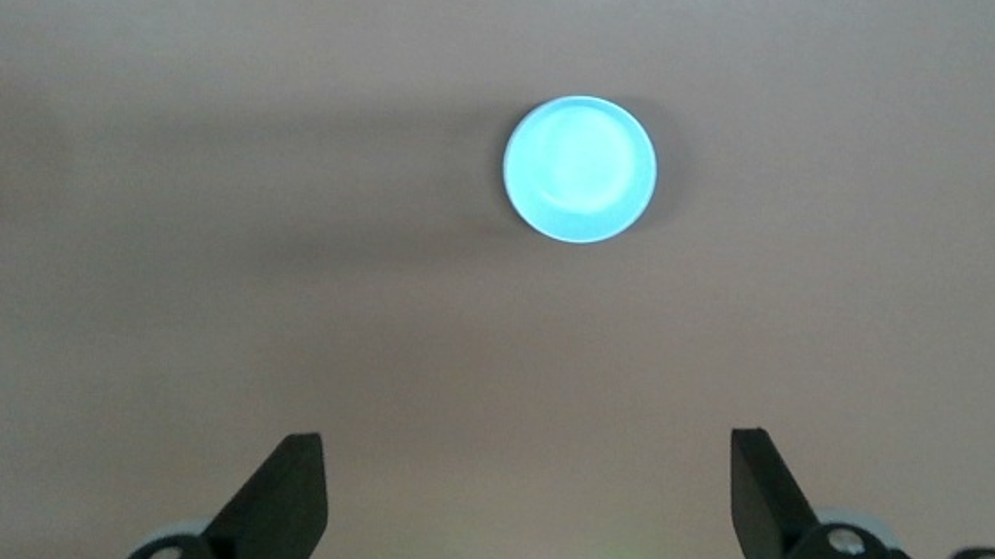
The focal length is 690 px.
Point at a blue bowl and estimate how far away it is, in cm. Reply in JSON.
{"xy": [579, 166], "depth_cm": 58.9}
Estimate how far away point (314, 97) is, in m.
0.58
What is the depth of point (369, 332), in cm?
63.6
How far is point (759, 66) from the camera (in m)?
0.57
